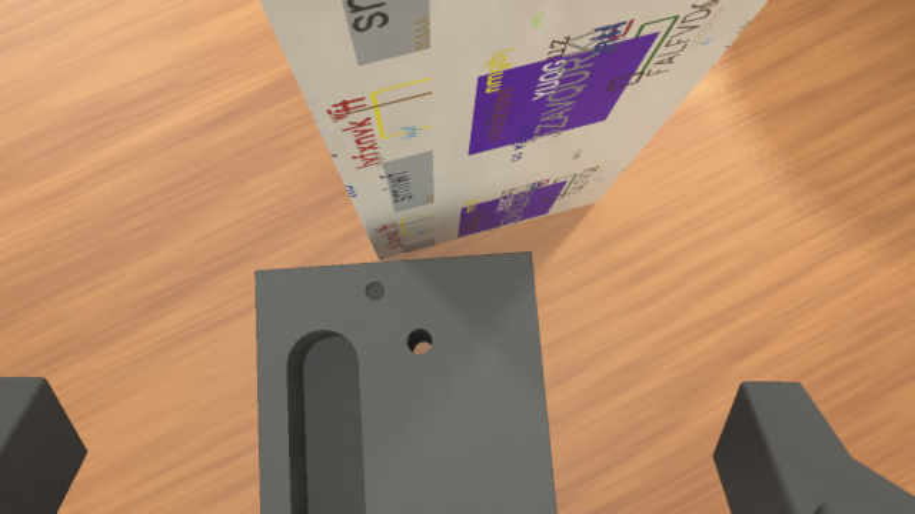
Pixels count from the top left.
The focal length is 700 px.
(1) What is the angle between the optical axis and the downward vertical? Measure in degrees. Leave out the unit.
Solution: 11
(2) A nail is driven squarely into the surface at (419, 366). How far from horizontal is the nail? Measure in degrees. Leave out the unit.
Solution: 90
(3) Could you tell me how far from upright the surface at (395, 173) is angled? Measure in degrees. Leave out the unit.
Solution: 0
